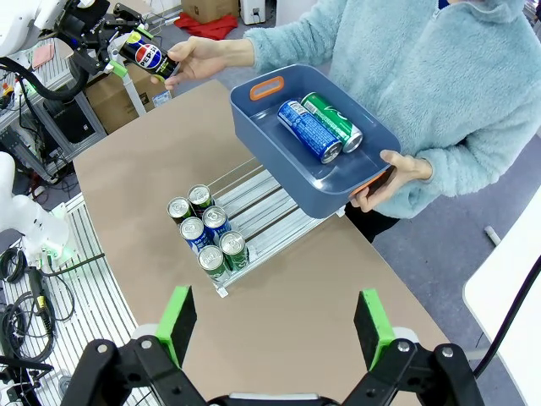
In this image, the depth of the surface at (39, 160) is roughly 1.65 metres.
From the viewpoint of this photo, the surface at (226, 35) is 2.55 metres away.
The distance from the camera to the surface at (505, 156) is 0.46 metres.
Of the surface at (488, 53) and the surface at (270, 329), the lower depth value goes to the surface at (488, 53).
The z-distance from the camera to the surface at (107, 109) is 1.83 metres.
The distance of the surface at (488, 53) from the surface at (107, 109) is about 2.14 metres.
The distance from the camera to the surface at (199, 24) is 2.60 metres.
